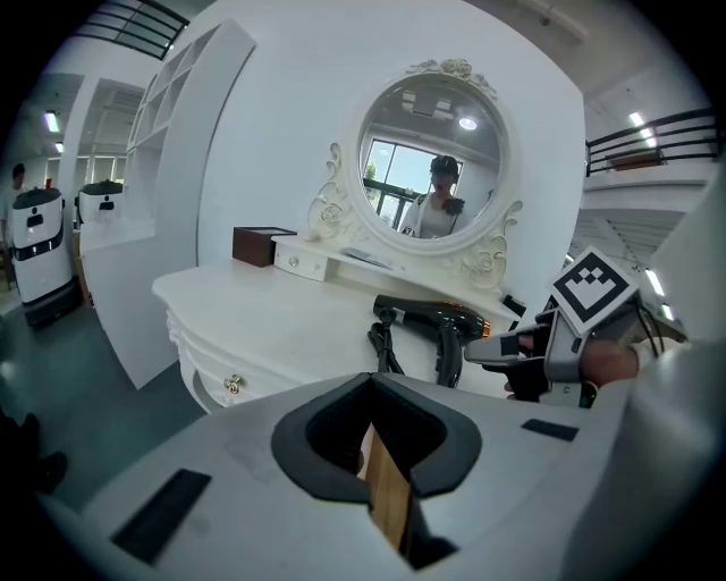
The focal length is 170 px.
Seen from the camera, the point at (x=255, y=335) lies at a depth of 228 mm.
From the look of it, the point at (x=490, y=200) is 423 mm from the camera.
Relative to the camera, the point at (x=290, y=291) sits at a depth of 383 mm.
Of the point at (x=436, y=388) and the point at (x=398, y=348), the one in front from the camera's view is the point at (x=436, y=388).
The distance between the lens and the point at (x=217, y=368) is 228 mm.
The camera sees the point at (x=480, y=312) at a depth of 403 mm.
